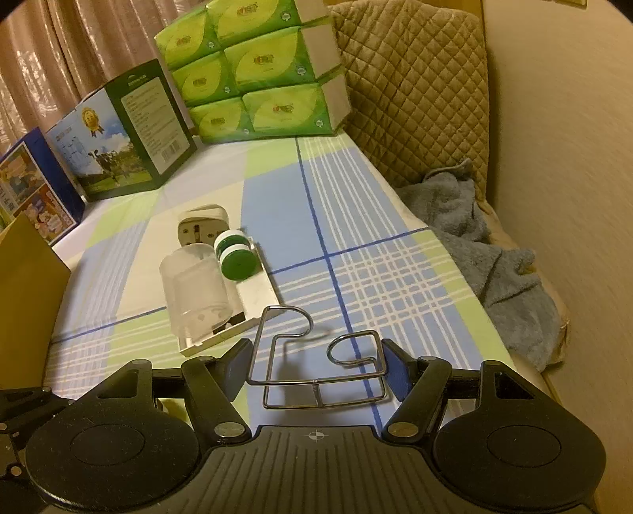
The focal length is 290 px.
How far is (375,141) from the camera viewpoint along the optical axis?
56.4 cm

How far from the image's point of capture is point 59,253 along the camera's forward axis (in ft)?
1.30

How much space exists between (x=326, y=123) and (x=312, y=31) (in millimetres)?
134

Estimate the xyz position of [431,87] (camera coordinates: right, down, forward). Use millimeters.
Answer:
(244, -391, 497)

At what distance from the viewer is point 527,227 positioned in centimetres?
63.9

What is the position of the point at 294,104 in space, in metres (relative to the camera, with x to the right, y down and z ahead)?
(-0.028, -0.232, 0.361)

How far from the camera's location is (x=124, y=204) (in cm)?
42.8

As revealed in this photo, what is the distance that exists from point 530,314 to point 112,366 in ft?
2.06

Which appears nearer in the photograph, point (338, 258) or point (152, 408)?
point (152, 408)

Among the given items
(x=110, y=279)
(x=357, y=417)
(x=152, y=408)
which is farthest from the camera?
(x=110, y=279)

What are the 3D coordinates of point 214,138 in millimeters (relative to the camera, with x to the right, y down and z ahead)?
(-177, -239, 465)

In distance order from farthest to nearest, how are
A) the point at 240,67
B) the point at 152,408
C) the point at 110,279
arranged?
1. the point at 240,67
2. the point at 110,279
3. the point at 152,408

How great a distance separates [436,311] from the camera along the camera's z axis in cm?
18.7

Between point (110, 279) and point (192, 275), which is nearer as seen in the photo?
point (192, 275)

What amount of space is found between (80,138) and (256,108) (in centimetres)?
32.3

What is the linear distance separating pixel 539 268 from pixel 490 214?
0.20 meters

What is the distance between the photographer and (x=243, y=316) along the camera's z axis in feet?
0.73

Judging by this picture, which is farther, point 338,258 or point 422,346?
point 338,258

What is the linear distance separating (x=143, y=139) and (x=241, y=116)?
0.528 feet

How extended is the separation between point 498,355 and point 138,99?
20.95 inches

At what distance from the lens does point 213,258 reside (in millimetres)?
246

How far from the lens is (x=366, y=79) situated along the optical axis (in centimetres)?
46.8

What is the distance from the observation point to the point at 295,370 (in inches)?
7.24
